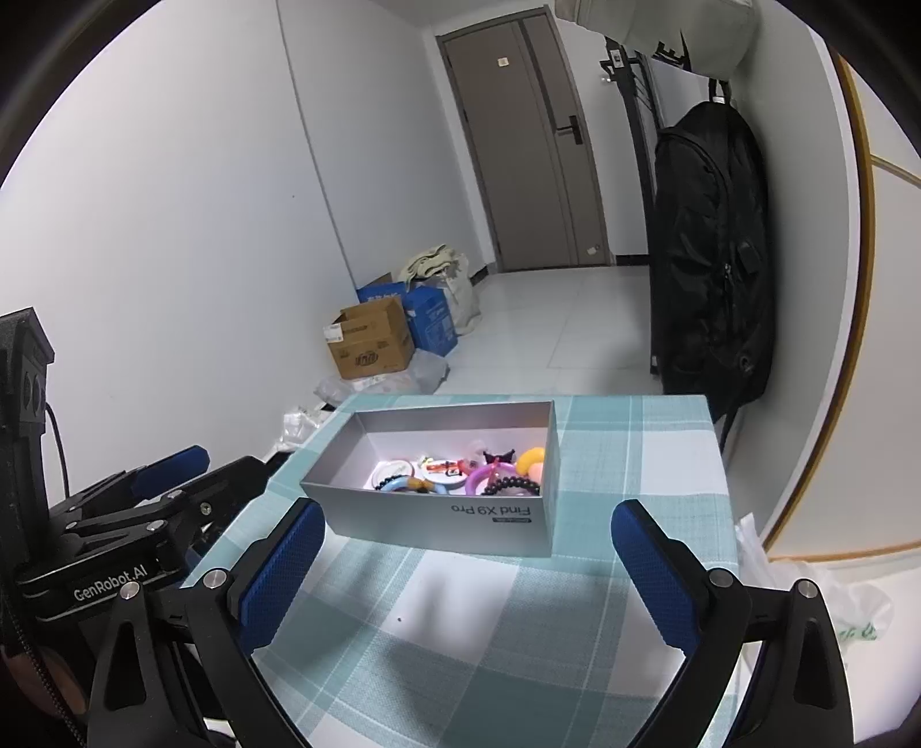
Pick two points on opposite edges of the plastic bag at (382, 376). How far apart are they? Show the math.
Physical span ≈ 48.5 cm
Edge pixels: (317, 385), (447, 368)
Apparent span = √((447 - 317)² + (385 - 368)²) = 131 px
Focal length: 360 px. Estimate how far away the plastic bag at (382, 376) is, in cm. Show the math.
Depth = focal length · physical span / apparent span = 360 · 48.5 / 131 = 133.3 cm
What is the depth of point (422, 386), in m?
1.219
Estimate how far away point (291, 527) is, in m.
0.084
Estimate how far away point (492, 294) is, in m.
2.120
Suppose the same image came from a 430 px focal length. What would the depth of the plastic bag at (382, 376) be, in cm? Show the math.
Depth = focal length · physical span / apparent span = 430 · 48.5 / 131 = 159.2 cm
